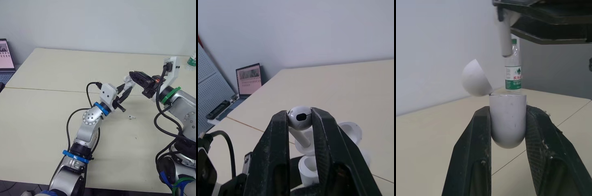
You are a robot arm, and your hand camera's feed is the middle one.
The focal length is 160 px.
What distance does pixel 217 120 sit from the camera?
3.259 ft

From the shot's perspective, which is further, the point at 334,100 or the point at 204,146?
the point at 334,100

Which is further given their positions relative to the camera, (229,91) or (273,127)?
(229,91)

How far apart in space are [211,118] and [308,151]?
1076 mm

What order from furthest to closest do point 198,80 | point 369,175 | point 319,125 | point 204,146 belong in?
1. point 198,80
2. point 204,146
3. point 319,125
4. point 369,175

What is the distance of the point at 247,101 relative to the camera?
0.730 meters

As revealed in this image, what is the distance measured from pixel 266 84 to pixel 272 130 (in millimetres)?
744

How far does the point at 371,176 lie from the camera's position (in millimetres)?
59

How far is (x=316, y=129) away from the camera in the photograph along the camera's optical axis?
85 millimetres

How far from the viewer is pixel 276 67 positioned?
899 mm

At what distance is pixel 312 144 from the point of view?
118 millimetres

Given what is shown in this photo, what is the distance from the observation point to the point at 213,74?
1.279 metres

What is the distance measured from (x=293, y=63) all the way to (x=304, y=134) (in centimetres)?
72.3

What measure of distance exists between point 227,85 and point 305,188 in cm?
141.4

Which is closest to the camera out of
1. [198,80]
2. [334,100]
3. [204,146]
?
[204,146]

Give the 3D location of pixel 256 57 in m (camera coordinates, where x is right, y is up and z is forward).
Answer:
(-0.236, 0.243, 0.939)

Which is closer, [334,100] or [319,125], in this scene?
[319,125]

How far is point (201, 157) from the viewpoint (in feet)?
0.417

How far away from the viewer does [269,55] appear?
869mm

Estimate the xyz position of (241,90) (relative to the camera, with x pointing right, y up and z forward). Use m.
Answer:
(-0.395, 0.051, 1.120)

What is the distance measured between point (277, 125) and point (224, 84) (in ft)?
4.648

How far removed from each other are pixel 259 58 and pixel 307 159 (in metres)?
0.890

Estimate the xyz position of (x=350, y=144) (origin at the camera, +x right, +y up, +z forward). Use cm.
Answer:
(2.3, -1.9, 6.8)
